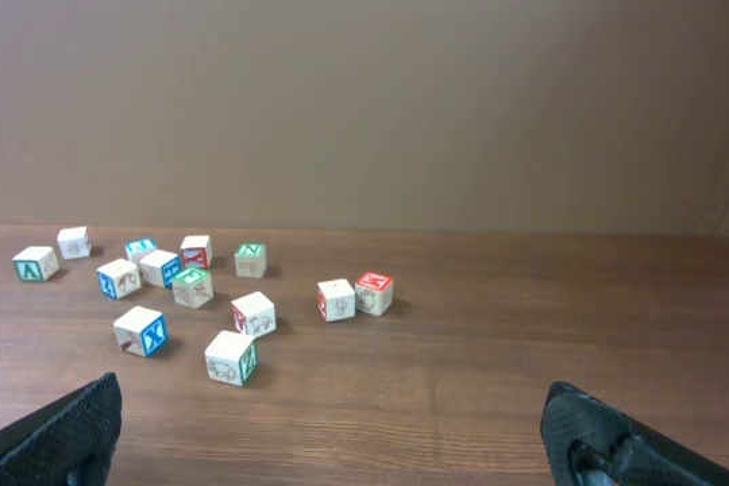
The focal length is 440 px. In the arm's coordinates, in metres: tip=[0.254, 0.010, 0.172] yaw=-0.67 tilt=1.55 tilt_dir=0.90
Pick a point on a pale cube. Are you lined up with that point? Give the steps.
Pale cube: at (338, 303)
Where the gripper would land if lowered straight down: below the image
Error right in the image ≈ 0.005 m
Error up in the image ≈ 0.287 m
Image right, in the arm's axes = (cos(yaw), sin(yaw)) = (cos(-0.67), sin(-0.67)) = (0.784, -0.621)
Image up, in the arm's axes = (-sin(yaw), cos(yaw)) = (0.621, 0.784)
Move = error right * image right + error up * image up = 0.005 * (0.784, -0.621) + 0.287 * (0.621, 0.784) = (0.182, 0.222) m
Target = tip + move = (0.254, 0.010) + (0.182, 0.222) = (0.436, 0.232) m
Distance to move = sqrt(0.182^2 + 0.222^2) = 0.287 m
Lined up (within 0.02 m)? 0.287 >= 0.02, so no
